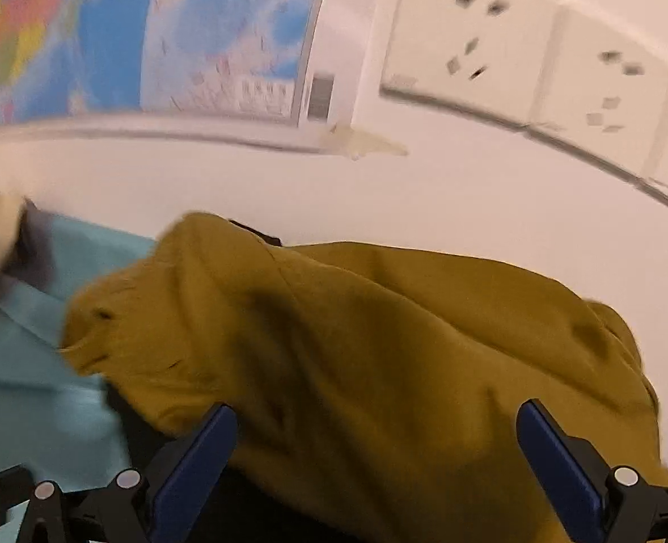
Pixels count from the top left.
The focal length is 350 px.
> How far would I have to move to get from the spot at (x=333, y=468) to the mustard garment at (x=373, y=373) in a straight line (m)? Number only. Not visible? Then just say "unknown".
0.040
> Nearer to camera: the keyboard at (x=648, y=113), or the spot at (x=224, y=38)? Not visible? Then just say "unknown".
unknown
